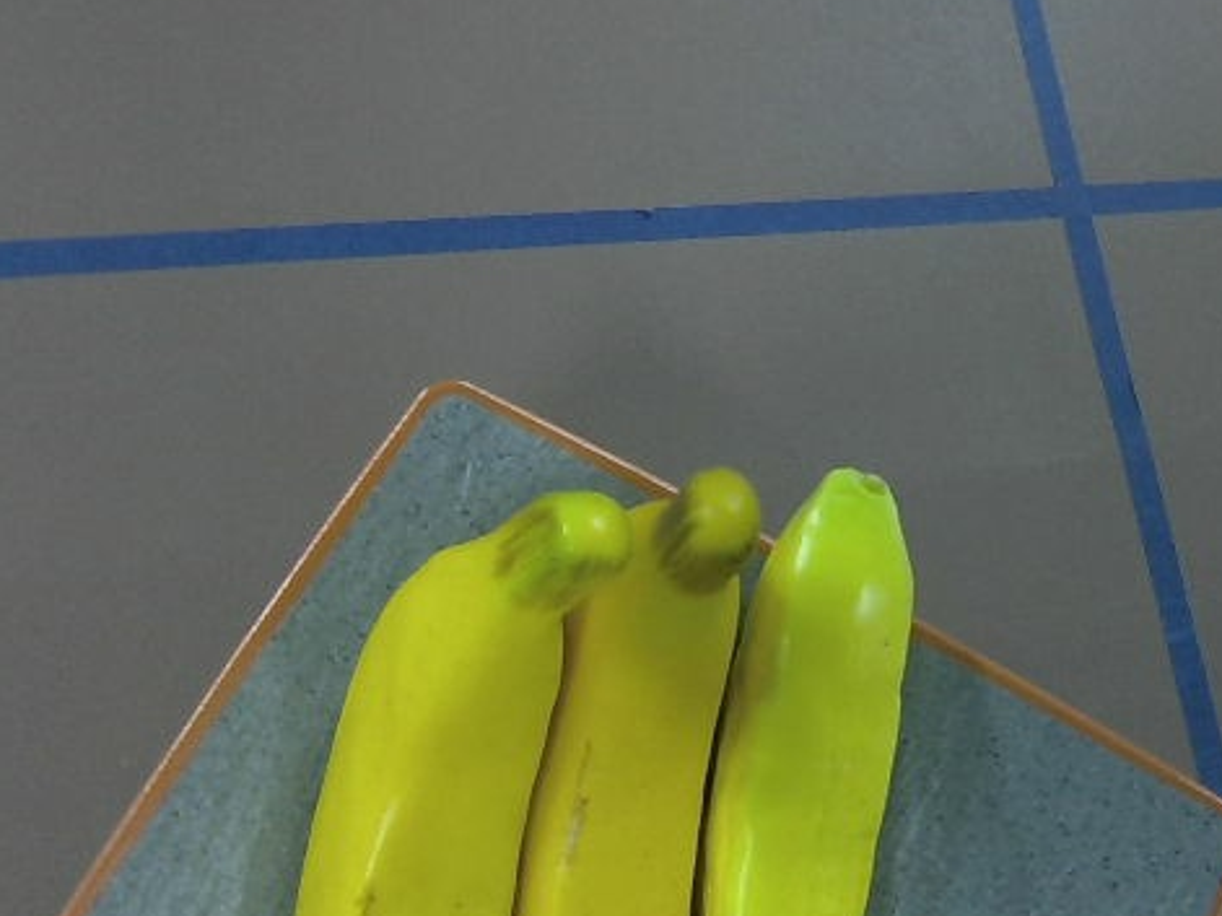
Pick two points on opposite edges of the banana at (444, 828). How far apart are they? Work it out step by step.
Real size ≈ 4.0 cm
Endpoints: (317, 802), (520, 845)
Size in pixels = √((520 - 317)² + (845 - 802)²) = 208 px
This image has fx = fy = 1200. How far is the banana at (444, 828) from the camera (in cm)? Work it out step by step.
Distance from the camera = focal length · real size / size in pixels = 1200 · 4.0 / 208 = 23.1 cm
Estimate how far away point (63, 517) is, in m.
0.30
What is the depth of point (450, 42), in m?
0.35
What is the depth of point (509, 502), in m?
0.26
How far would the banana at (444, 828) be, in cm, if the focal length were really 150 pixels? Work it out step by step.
Distance from the camera = focal length · real size / size in pixels = 150 · 4.0 / 208 = 2.9 cm
